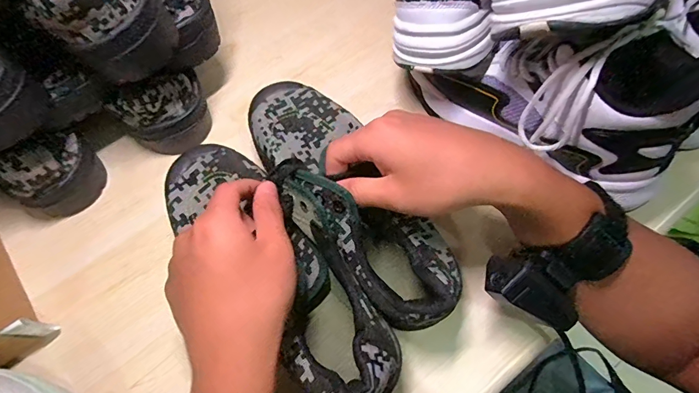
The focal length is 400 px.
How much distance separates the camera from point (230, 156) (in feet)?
1.13

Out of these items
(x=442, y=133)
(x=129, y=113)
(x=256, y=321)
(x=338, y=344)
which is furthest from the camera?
(x=129, y=113)

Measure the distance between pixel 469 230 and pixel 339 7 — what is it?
300 mm

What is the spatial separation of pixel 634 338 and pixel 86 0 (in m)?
0.43

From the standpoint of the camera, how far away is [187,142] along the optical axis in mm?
391

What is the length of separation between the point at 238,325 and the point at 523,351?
228 mm

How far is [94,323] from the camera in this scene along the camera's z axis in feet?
1.11

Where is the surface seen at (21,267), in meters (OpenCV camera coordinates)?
(-0.289, 0.062, 0.355)

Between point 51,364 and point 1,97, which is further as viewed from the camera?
point 51,364

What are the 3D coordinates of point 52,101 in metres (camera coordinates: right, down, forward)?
(-0.231, -0.074, 0.313)

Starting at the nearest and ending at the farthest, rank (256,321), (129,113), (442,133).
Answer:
(256,321), (442,133), (129,113)

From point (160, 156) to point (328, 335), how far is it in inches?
9.48

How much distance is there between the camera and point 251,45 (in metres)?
0.45

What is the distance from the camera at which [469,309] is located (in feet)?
1.09

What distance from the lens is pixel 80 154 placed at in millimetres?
353

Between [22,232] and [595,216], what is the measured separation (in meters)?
0.47

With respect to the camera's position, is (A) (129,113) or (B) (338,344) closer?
(B) (338,344)

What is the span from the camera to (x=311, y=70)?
43.1 cm

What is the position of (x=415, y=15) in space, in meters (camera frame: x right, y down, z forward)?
(0.052, -0.142, 0.317)

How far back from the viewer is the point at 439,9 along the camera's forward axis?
0.30m

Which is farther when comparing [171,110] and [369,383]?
[171,110]

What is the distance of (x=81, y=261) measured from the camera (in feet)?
1.18

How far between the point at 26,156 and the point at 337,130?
0.25 metres
